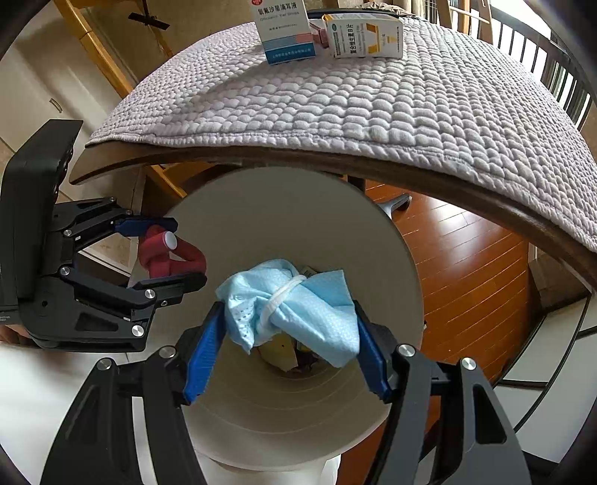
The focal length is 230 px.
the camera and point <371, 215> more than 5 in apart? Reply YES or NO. YES.
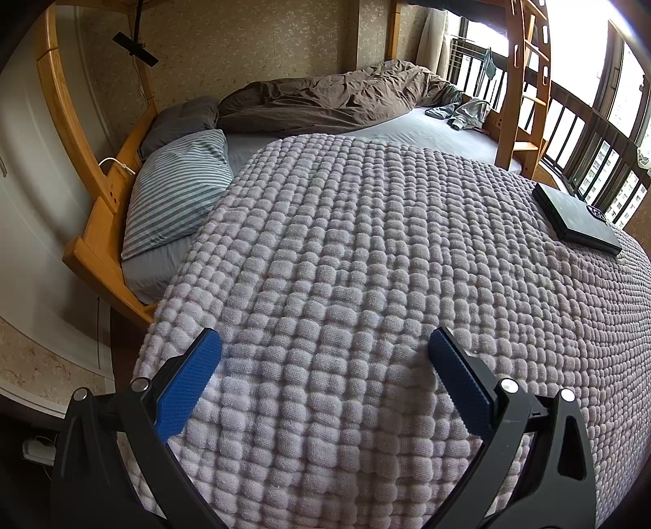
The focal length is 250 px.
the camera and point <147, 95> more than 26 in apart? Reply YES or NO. YES.
